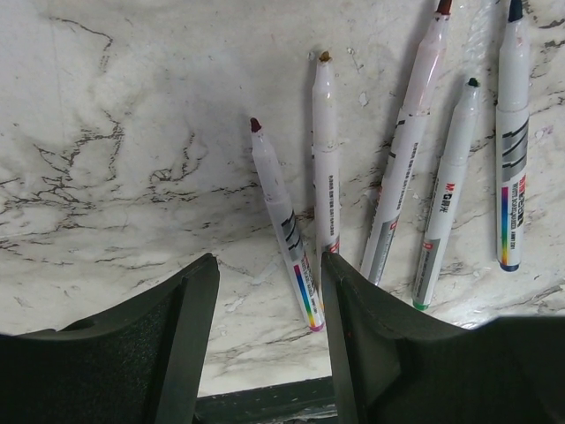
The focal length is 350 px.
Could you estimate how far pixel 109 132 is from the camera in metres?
0.115

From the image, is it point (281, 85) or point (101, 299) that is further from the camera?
point (101, 299)

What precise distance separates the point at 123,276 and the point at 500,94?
0.563 feet

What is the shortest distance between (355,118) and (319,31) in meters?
0.032

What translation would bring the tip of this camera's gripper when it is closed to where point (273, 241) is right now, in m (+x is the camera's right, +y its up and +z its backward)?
(0.001, 0.007, -0.010)

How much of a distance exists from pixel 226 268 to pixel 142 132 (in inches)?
2.98

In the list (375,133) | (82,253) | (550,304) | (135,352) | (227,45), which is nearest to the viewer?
(135,352)

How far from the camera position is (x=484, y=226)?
0.168 metres

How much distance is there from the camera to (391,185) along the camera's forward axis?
13.2cm

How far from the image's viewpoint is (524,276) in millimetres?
201

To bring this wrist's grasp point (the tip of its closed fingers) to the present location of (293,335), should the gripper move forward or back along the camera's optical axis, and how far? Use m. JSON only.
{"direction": "forward", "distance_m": 0.067}

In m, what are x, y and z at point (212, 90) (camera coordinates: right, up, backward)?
(-0.023, 0.040, -0.109)

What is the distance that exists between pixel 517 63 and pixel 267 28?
7.8cm

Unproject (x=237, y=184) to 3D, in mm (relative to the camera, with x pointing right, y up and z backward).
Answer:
(-19, 13, -135)

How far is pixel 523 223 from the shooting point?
15.6 cm

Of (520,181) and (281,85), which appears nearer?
(281,85)

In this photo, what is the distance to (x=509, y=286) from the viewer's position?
20.7 centimetres

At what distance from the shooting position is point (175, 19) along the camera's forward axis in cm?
9.5

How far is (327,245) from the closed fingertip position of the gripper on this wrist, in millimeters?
26

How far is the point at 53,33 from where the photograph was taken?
94 millimetres

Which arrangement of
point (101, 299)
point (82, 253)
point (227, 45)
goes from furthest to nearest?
point (101, 299) → point (82, 253) → point (227, 45)

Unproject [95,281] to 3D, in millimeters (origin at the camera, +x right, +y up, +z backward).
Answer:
(-90, -31, -163)

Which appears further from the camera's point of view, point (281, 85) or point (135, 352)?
point (281, 85)

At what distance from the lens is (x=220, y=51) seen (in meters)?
0.102

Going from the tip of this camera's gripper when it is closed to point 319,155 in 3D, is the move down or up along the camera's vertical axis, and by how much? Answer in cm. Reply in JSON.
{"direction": "up", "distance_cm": 4.0}

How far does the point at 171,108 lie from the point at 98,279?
3.82 inches

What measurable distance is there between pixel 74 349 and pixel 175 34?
0.087 m
